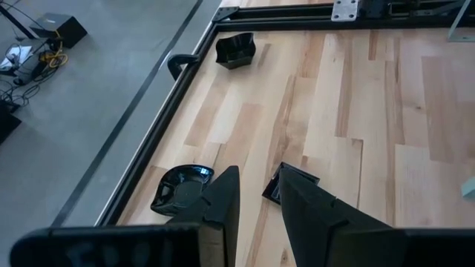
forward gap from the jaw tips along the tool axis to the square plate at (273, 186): 0.215 m
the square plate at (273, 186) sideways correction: 0.040 m to the right
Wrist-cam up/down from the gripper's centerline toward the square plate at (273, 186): Down
